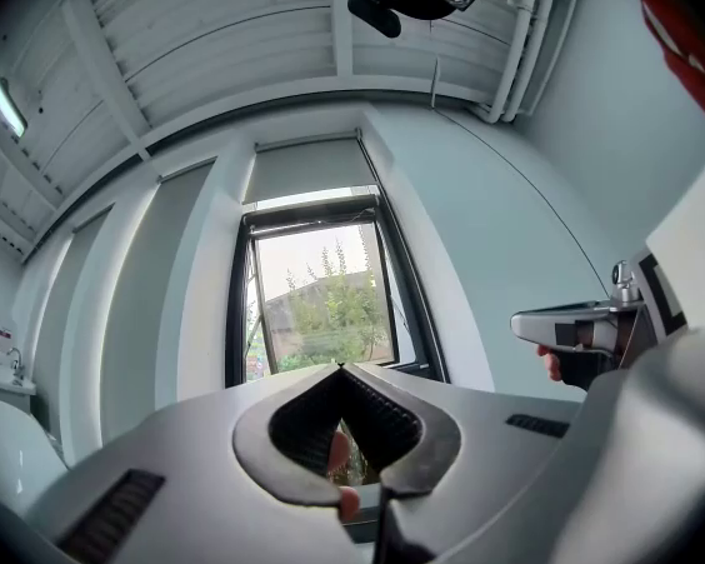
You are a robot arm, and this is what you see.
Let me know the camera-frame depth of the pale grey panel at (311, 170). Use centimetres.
About 97.3 centimetres
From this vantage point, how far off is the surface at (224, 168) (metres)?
About 0.679 metres
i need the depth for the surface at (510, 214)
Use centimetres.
About 59.9 centimetres
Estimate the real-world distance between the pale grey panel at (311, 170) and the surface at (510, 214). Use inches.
About 40.0 inches
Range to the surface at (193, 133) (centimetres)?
About 94.3 centimetres
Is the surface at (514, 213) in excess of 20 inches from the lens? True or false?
True
